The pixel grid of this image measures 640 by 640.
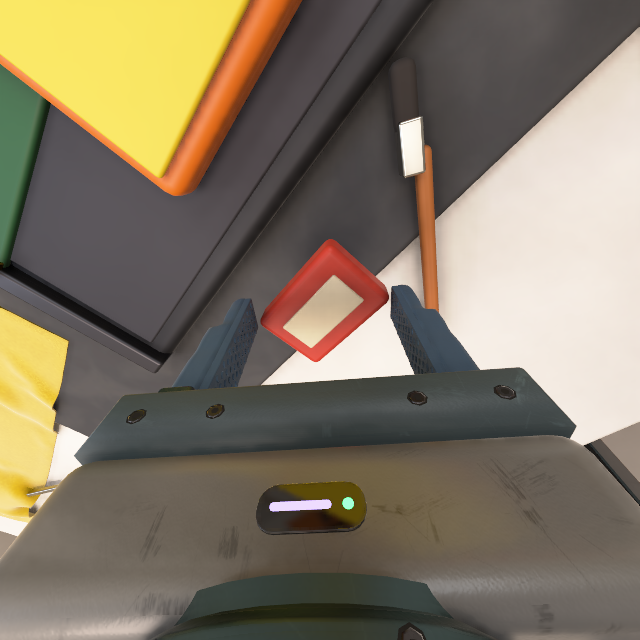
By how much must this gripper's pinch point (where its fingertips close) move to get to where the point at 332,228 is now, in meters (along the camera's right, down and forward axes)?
(0.008, -0.060, 0.045)

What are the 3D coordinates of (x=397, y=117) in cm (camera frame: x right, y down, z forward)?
(4.4, -11.4, 16.1)

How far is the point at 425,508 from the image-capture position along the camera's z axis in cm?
4.8

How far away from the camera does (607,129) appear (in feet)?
0.578

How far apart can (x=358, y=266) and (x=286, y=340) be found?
2.40 inches

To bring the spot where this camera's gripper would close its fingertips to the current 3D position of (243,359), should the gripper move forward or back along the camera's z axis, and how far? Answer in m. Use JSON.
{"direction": "back", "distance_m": 0.025}

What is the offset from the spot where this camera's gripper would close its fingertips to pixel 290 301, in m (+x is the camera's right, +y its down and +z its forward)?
(-0.017, -0.003, -0.008)

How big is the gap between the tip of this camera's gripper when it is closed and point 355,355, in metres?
0.127

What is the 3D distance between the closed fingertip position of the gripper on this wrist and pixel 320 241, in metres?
0.072

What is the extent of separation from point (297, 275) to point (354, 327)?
44 millimetres

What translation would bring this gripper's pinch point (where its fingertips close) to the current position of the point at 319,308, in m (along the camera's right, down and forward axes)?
(-0.001, 0.001, -0.009)

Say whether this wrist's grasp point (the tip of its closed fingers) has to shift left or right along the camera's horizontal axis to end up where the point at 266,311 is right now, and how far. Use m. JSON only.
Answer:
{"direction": "left", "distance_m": 0.032}

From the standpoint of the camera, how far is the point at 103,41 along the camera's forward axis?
122mm

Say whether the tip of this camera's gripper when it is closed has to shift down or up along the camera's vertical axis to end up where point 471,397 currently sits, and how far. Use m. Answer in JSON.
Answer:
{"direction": "down", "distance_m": 0.026}

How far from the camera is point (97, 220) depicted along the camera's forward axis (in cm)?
19.2

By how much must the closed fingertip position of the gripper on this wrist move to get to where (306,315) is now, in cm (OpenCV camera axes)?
(-0.9, 0.5, -0.6)

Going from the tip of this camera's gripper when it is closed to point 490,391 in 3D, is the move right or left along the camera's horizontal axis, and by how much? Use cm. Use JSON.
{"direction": "right", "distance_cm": 4.0}

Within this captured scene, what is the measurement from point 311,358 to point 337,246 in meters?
0.070

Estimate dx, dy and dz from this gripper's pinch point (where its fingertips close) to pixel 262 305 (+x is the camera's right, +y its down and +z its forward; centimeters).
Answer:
(-5.1, -0.5, 8.2)

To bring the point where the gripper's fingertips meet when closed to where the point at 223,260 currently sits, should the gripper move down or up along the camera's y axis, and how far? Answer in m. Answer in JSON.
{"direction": "up", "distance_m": 0.036}
